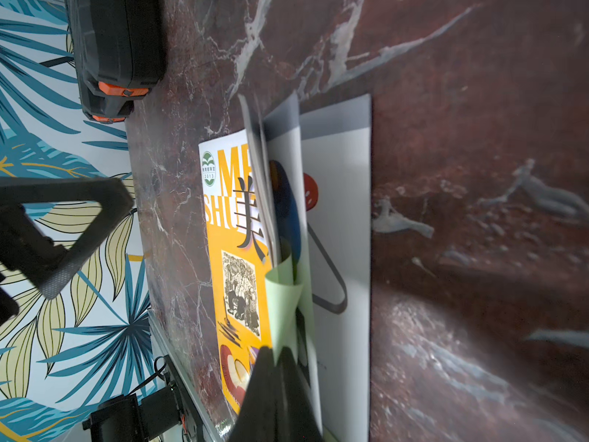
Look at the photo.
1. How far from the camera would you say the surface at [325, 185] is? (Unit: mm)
approx. 129 millimetres
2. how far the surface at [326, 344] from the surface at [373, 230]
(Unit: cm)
approx. 7.2 centimetres
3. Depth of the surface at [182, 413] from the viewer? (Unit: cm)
approx. 42.9 centimetres
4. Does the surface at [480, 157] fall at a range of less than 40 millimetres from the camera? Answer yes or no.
no
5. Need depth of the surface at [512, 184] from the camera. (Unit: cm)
approx. 7.8 centimetres
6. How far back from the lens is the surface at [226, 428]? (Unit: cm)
approx. 30.6 centimetres
